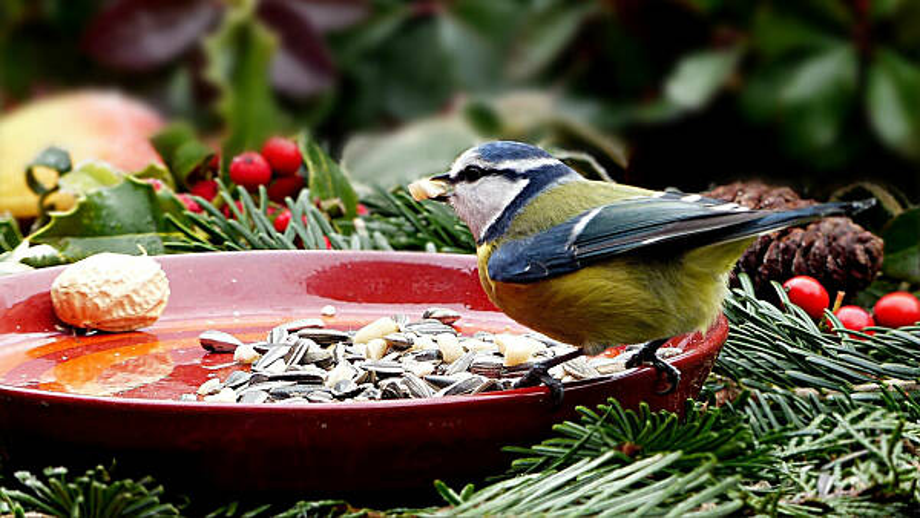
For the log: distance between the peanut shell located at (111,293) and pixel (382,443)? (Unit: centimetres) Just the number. 13
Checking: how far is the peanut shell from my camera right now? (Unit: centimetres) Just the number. 49
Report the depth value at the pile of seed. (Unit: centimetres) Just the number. 45
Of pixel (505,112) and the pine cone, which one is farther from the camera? pixel (505,112)
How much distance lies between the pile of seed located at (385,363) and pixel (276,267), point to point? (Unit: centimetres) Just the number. 9
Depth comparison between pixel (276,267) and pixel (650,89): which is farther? pixel (650,89)
